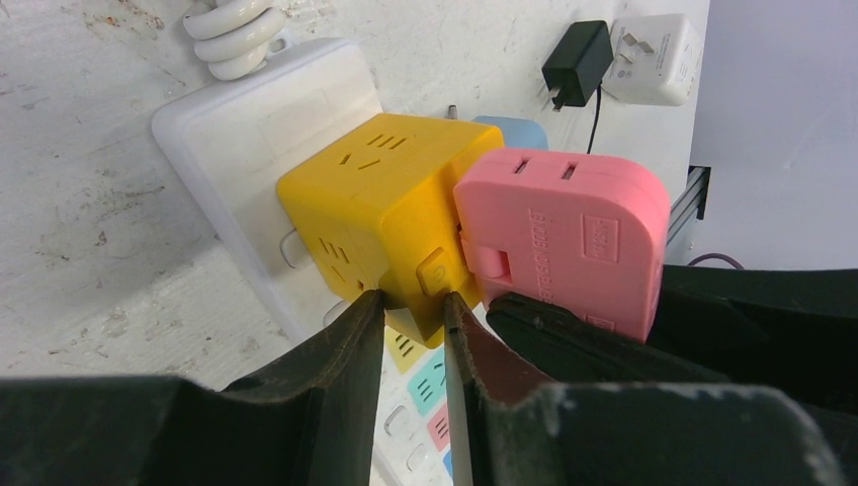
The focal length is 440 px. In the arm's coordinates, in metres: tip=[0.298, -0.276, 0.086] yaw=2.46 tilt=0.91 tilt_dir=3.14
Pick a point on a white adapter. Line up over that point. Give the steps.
White adapter: at (651, 78)
Spot straight below the gripper: (411, 298)
Gap right in the image: about 0.286 m
Gap up in the image: about 0.073 m
Image right, in the arm's axes = (cos(yaw), sin(yaw)) = (cos(2.46), sin(2.46)) = (-0.777, 0.630)
Image up, in the arm's axes = (-sin(yaw), cos(yaw)) = (-0.630, -0.777)
Move = gap right * image right + gap up * image up = 0.286 * (-0.777, 0.630) + 0.073 * (-0.630, -0.777) = (-0.268, 0.123) m
Goal = tip + move = (0.298, -0.276) + (-0.268, 0.123) = (0.030, -0.153) m
Length of the move = sqrt((-0.268)^2 + 0.123^2) = 0.295 m
Lined up to begin with (within 0.02 m)? 0.295 >= 0.02, so no
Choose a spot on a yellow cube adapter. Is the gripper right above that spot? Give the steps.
Yellow cube adapter: at (364, 196)
Spot straight below the gripper: (411, 298)
Gap right in the image: about -0.015 m
Gap up in the image: about 0.038 m
Image right, in the arm's axes = (cos(yaw), sin(yaw)) = (cos(2.46), sin(2.46)) = (-0.777, 0.630)
Image up, in the arm's axes = (-sin(yaw), cos(yaw)) = (-0.630, -0.777)
Move = gap right * image right + gap up * image up = -0.015 * (-0.777, 0.630) + 0.038 * (-0.630, -0.777) = (-0.012, -0.039) m
Goal = tip + move = (0.298, -0.276) + (-0.012, -0.039) = (0.286, -0.315) m
Length of the move = sqrt((-0.012)^2 + (-0.039)^2) = 0.041 m
Lined up (within 0.02 m)? 0.041 >= 0.02, so no
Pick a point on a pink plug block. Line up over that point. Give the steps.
Pink plug block: at (564, 213)
Spot straight below the gripper: (411, 298)
Gap right in the image: about 0.008 m
Gap up in the image: about 0.038 m
Image right, in the arm's axes = (cos(yaw), sin(yaw)) = (cos(2.46), sin(2.46)) = (-0.777, 0.630)
Image up, in the arm's axes = (-sin(yaw), cos(yaw)) = (-0.630, -0.777)
Move = gap right * image right + gap up * image up = 0.008 * (-0.777, 0.630) + 0.038 * (-0.630, -0.777) = (-0.030, -0.024) m
Goal = tip + move = (0.298, -0.276) + (-0.030, -0.024) = (0.268, -0.300) m
Length of the move = sqrt((-0.030)^2 + (-0.024)^2) = 0.038 m
Lined up to begin with (within 0.02 m)? 0.038 >= 0.02, so no
